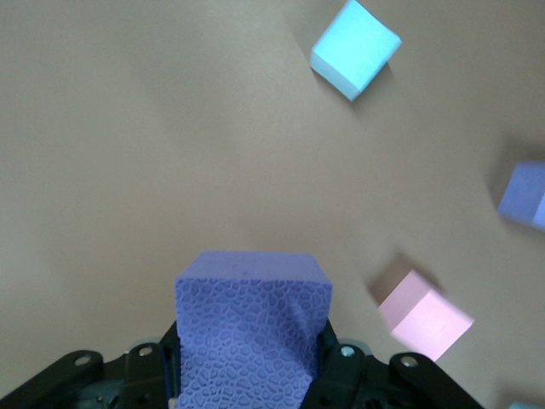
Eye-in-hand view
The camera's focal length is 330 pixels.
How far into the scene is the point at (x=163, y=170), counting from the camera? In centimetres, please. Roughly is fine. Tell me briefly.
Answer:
The depth is 40 cm.
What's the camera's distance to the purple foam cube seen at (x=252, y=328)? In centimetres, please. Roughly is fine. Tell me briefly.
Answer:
I'd estimate 13 cm.
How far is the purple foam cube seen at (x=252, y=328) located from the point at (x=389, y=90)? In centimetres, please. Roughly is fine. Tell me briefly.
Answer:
About 33 cm apart.
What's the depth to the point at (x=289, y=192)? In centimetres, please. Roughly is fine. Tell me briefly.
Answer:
40 cm from the camera.
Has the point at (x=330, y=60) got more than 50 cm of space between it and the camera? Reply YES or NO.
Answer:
NO.
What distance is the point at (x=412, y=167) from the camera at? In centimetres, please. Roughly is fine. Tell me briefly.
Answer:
I'd estimate 38 cm.
